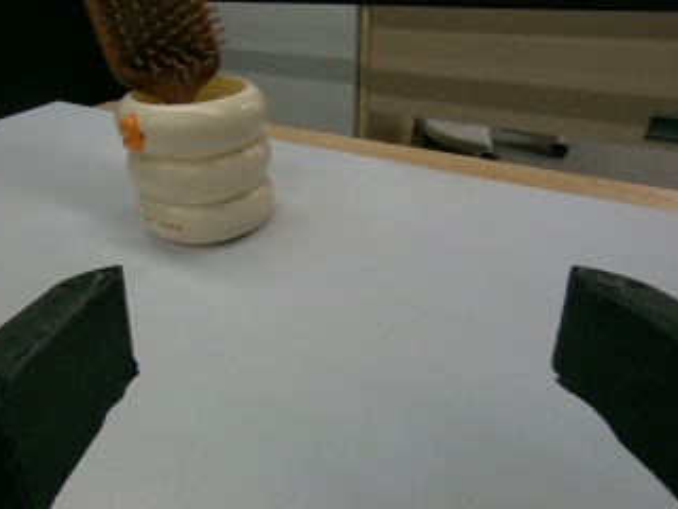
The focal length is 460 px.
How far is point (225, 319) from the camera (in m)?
0.267
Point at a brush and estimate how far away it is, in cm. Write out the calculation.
Pixel: (159, 43)
Edge pixels: (102, 51), (219, 51)
Span in pixels = 219 - 102 = 117 px
Physical span ≈ 7.6 cm
Depth = focal length × physical span / span in pixels = 460 × 7.6 / 117 = 29.9 cm
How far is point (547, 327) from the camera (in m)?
0.252
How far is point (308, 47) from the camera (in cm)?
151.2
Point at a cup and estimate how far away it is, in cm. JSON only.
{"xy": [195, 170], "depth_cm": 29.7}
